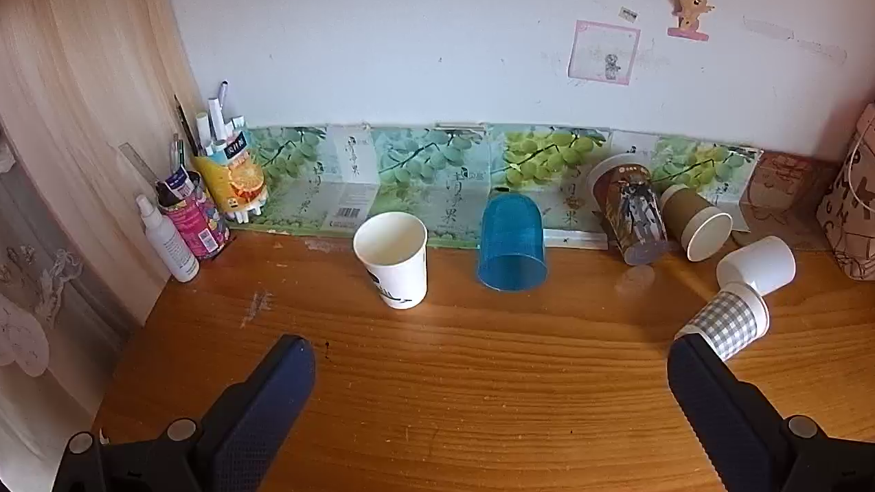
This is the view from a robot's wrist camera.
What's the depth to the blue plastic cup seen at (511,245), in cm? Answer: ~42.8cm
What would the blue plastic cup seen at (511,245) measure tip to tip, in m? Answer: ~0.112m
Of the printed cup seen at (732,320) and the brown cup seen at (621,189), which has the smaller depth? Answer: the printed cup
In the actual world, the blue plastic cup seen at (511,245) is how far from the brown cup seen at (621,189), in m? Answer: ~0.152m
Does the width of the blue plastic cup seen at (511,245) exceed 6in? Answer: no
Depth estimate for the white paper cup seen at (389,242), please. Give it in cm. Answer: ~42.6cm
